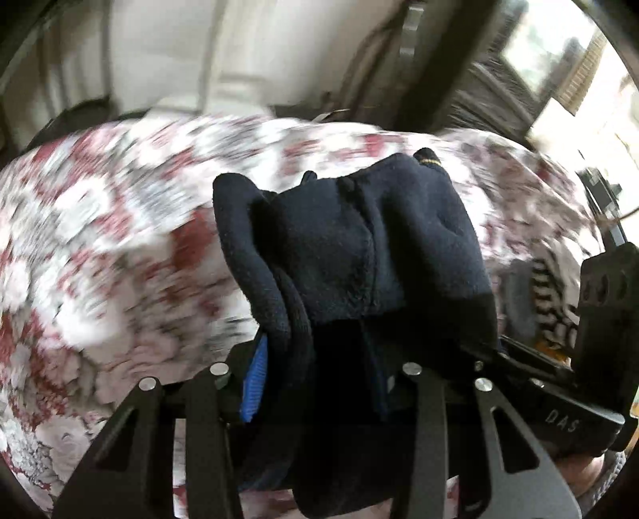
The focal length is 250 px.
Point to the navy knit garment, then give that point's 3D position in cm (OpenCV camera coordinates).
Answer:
[360, 256], at (1.9, -0.3, 10.3)

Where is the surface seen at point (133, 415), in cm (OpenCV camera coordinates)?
(-6.0, 5.0, 5.2)

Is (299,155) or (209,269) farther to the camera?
(299,155)

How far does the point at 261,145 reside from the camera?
312 millimetres

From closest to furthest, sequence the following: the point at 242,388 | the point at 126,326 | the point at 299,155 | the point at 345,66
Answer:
the point at 242,388 < the point at 126,326 < the point at 299,155 < the point at 345,66

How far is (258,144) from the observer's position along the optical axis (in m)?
0.31

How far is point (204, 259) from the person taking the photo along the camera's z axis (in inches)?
9.77

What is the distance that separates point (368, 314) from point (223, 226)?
0.07 meters

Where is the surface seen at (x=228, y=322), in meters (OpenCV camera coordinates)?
(-0.088, 0.060, 0.230)

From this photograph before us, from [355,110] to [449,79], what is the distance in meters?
0.31

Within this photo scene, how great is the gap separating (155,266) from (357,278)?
8.92 inches

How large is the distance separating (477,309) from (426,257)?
37 mm

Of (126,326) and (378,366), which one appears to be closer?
(378,366)

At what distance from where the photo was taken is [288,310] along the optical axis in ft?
0.32

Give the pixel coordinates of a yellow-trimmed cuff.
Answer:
(429, 161)

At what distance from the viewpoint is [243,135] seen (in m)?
0.31

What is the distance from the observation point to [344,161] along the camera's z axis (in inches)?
13.80

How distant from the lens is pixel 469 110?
55.6 centimetres

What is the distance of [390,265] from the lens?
0.342 ft
